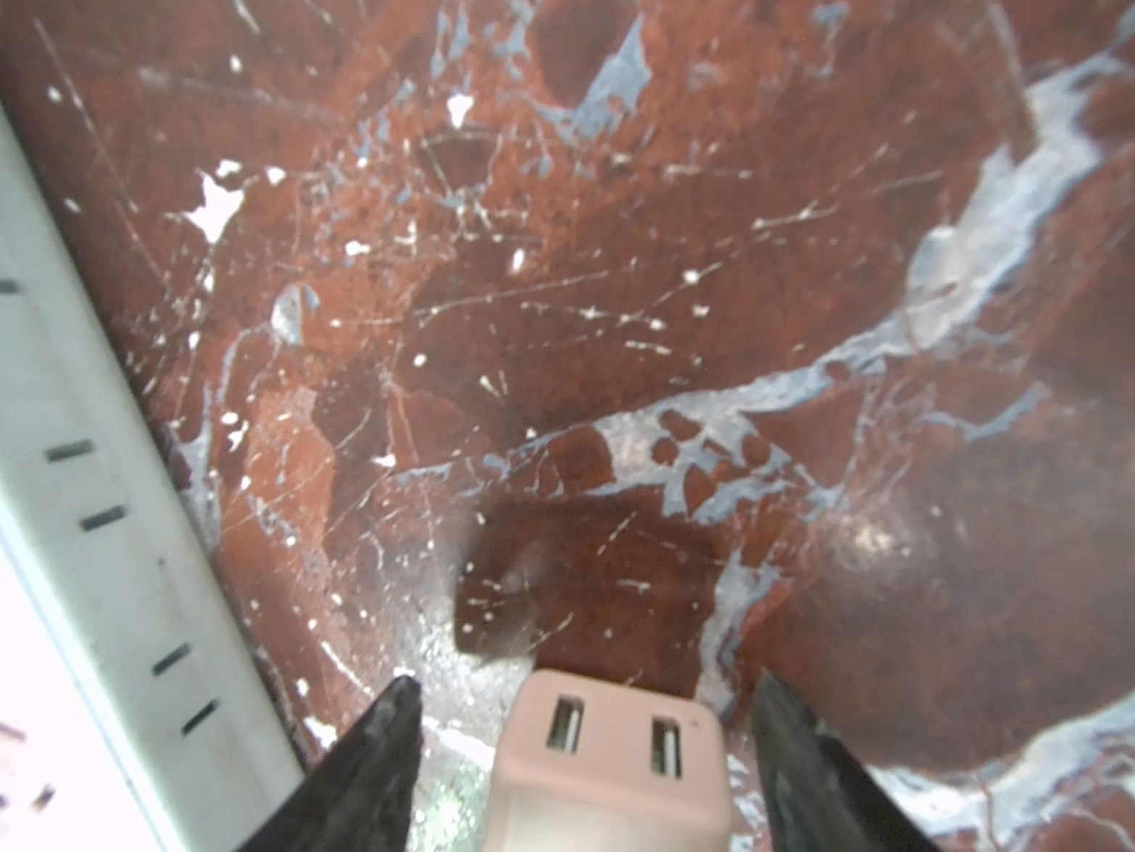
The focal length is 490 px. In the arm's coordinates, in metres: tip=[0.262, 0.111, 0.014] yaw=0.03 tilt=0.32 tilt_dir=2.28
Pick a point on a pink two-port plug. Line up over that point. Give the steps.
Pink two-port plug: at (606, 758)
Going straight down, the gripper lands at: (574, 699)
Gap right in the picture ≈ 0.008 m
Gap up in the picture ≈ 0.000 m
Picture right, in the arm's axes = (cos(yaw), sin(yaw)) = (cos(0.03), sin(0.03)) = (1.000, 0.030)
Picture up, in the arm's axes = (-sin(yaw), cos(yaw)) = (-0.030, 1.000)
Move = gap right × picture right + gap up × picture up = 0.008 × (1.000, 0.030) + 0.000 × (-0.030, 1.000) = (0.008, 0.000) m
Goal = tip + move = (0.262, 0.111) + (0.008, 0.000) = (0.270, 0.111) m
Distance to move = √(0.008² + 0.000²) = 0.008 m
Lined up already (within 0.02 m)? 0.008 < 0.02, so yes
